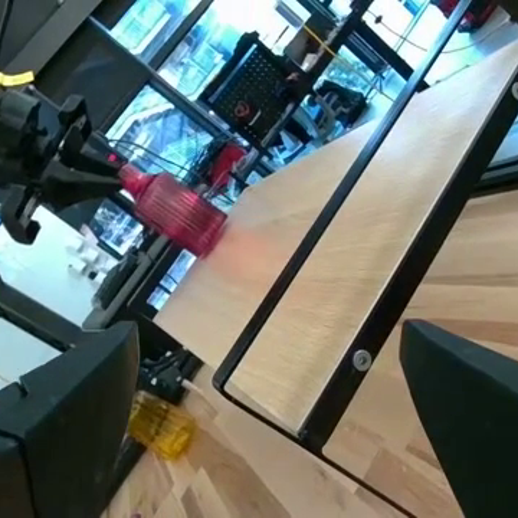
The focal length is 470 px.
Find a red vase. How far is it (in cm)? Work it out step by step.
Pixel: (177, 213)
Opposite edges: (152, 229), (184, 185)
Size in pixels = √((184 - 152)² + (229 - 185)²) = 54 px
Real size ≈ 6.0 cm
Distance = focal length · real size / size in pixels = 470 · 6.0 / 54 = 52.2 cm
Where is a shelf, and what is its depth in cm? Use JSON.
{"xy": [392, 187], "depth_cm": 22.2}
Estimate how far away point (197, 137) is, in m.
3.503
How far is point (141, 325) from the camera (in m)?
1.177
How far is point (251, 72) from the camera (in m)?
2.547
